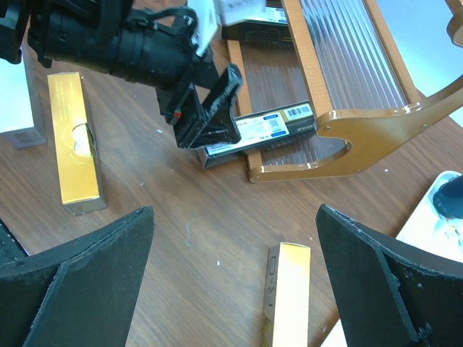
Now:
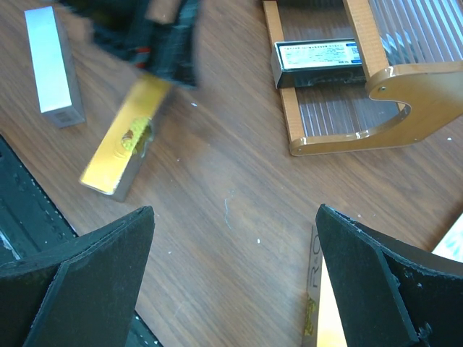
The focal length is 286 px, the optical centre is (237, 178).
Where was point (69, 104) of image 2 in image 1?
[32, 125]
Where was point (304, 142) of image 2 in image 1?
[262, 170]
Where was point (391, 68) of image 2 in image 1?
[334, 112]
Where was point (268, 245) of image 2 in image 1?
[227, 267]
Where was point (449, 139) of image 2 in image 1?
[386, 170]
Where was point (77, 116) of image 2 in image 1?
[39, 137]
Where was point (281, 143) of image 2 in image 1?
[241, 170]
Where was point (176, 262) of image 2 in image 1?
hidden
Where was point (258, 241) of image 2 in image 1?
[218, 263]
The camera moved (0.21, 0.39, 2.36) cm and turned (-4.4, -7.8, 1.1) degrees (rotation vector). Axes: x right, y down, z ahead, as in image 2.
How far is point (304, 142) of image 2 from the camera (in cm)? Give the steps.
In image 1: (262, 170)
Lens distortion: small
Corrected for the turn = (262, 170) rotated by (4.4, 7.8, -1.1) degrees = (302, 147)
Disparity in y = 147 - 142 = 5 px, too small to triangulate
Depth ~ 36.1 cm
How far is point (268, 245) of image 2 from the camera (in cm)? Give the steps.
In image 1: (227, 267)
Lens distortion: small
Corrected for the turn = (227, 267) rotated by (4.4, 7.8, -1.1) degrees = (267, 244)
Disparity in x = 267 - 268 = -1 px, too small to triangulate
Depth ~ 35.9 cm
